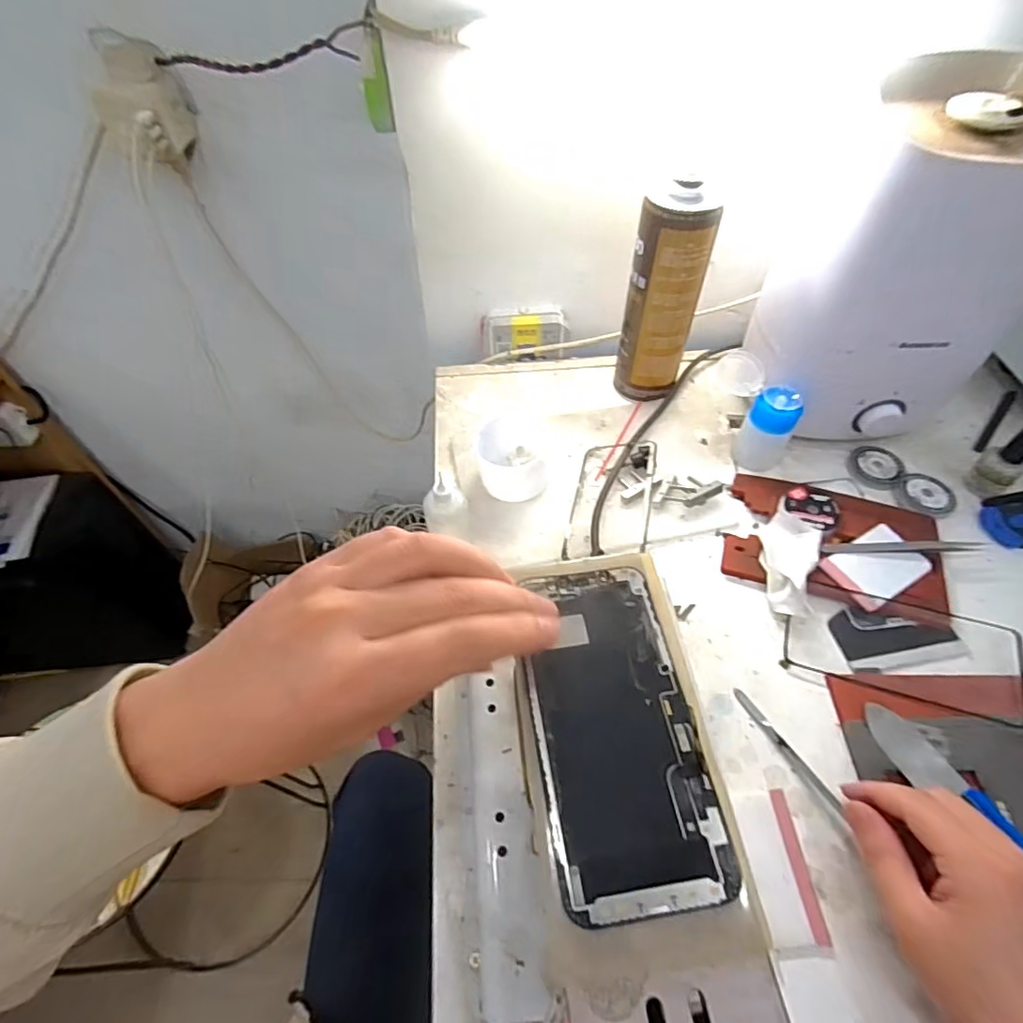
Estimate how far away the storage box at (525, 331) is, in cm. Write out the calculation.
Edges: (482, 338), (569, 331)
Actual size ≈ 9.7 cm
Size in the image = √((569 - 482)² + (338 - 331)²) = 87 px
Focal length ≈ 550 px
Depth = focal length × actual size / size in the image = 550 × 9.7 / 87 = 61.3 cm
